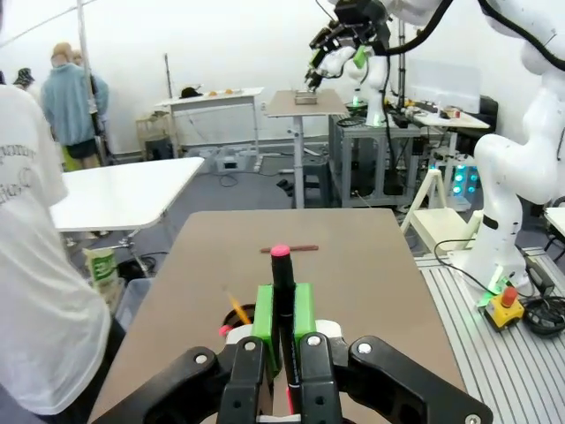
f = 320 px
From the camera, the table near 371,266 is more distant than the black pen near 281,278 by 0.56 m.
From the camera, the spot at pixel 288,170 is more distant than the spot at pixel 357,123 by 1.26 m.
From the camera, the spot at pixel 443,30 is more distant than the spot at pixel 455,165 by 0.79 m.
